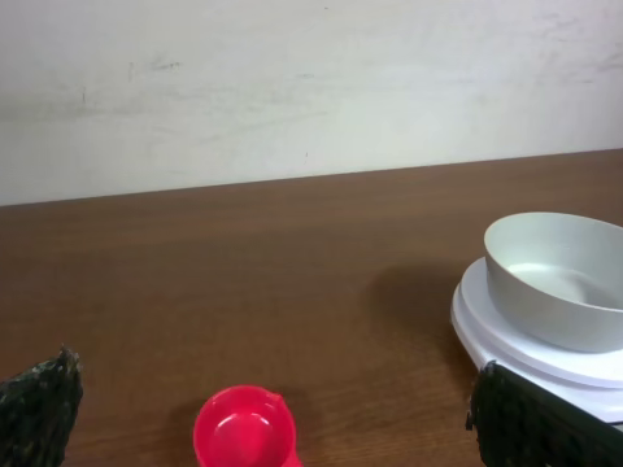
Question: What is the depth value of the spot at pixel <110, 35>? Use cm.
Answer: 50.0

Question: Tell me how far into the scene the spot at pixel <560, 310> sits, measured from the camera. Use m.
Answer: 0.262

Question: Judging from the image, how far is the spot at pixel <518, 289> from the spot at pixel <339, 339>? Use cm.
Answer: 13.9

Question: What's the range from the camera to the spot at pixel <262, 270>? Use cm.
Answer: 42.9

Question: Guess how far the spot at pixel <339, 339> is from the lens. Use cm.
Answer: 34.7

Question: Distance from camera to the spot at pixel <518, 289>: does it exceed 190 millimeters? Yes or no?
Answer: Yes.

